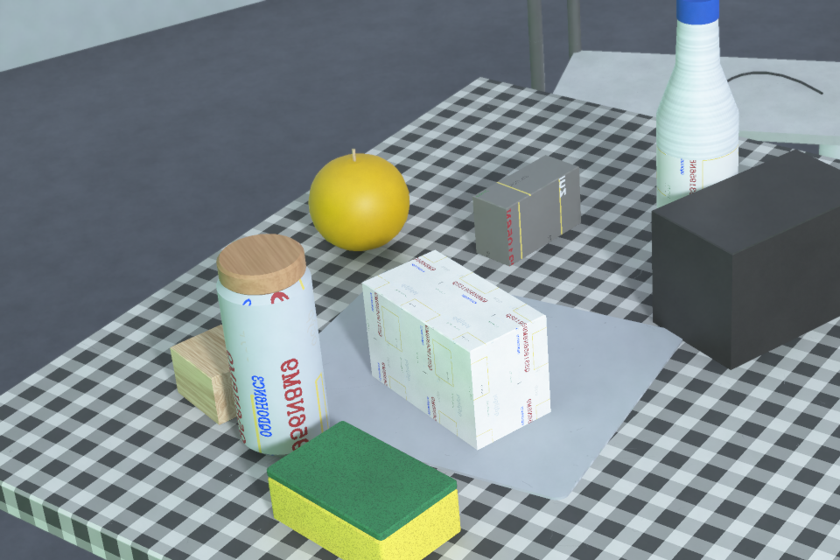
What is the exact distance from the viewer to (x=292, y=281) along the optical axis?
1.131 meters

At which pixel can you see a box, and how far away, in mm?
[458,347], 1153 mm

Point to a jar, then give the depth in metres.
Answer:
(272,343), 1.142 metres

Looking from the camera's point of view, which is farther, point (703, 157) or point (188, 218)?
point (188, 218)

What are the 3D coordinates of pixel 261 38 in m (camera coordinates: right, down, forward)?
(-0.341, -0.518, 3.783)

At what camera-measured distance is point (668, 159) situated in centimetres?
128.8

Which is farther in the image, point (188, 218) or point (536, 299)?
point (188, 218)

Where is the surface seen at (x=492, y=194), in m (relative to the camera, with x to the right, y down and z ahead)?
(0.057, -0.067, 1.386)

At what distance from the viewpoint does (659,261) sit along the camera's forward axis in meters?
1.271

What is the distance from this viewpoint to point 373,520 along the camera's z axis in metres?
1.067

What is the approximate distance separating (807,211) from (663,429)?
0.622 ft

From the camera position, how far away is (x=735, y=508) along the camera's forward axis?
1114 mm

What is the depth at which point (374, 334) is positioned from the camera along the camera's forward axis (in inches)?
48.91

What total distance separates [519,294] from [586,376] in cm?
12.8

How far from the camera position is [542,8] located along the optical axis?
3808mm

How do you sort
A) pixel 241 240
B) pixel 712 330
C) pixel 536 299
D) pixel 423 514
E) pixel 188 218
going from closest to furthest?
pixel 423 514, pixel 241 240, pixel 712 330, pixel 536 299, pixel 188 218

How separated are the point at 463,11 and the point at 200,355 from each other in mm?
2676

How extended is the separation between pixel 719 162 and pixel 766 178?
0.037 m

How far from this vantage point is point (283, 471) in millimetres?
1116
